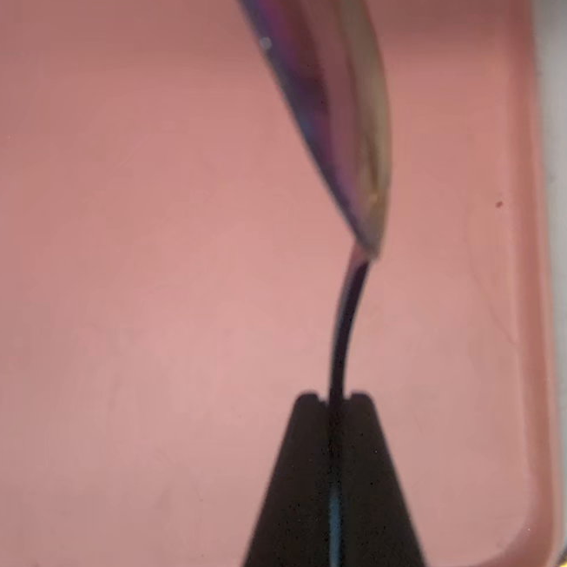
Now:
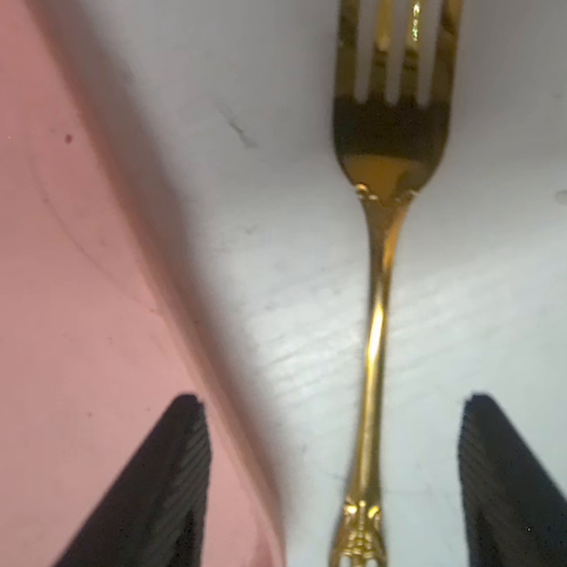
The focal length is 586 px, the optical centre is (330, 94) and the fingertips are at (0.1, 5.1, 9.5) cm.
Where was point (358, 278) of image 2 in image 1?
out of view
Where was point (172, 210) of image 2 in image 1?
[546, 280]
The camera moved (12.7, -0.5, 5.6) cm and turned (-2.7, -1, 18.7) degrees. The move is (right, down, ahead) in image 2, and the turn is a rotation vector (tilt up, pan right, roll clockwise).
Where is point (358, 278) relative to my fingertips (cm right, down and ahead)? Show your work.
Same point in image 1: out of view, so can't triangulate
Depth by eye: about 14.1 cm
Right of the camera: about 0.7 cm
Down from the camera: about 4.1 cm
From the fingertips = (right, down, depth) - fingertips = (0.7, 4.1, 14.1) - (0.1, 5.1, 9.5) = (0.6, -1.0, 4.6) cm
Between the fingers? no
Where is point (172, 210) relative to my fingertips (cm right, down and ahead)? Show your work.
Same point in image 1: (546, 280)
Lens distortion: small
Corrected for the turn = (546, 280) rotated by (2.7, 1, -18.7) degrees = (599, 172)
Parallax in x = 599 - 172 = 427 px
Pixels from centre = 599 - 330 = 269 px
Depth = (focal length * move right - pixels from centre * move ahead) / parallax = (586 * 12.7 - 269 * 5.6) / 427 = (7442.2 - 1506.4) / 427 = 5935.8 / 427 = 13.9 cm
Right of the camera: about -3.8 cm
Down from the camera: about 2.6 cm
From the fingertips = (right, down, depth) - fingertips = (-3.8, 2.6, 13.9) - (0.1, 5.1, 9.5) = (-3.9, -2.5, 4.4) cm
Between the fingers? no
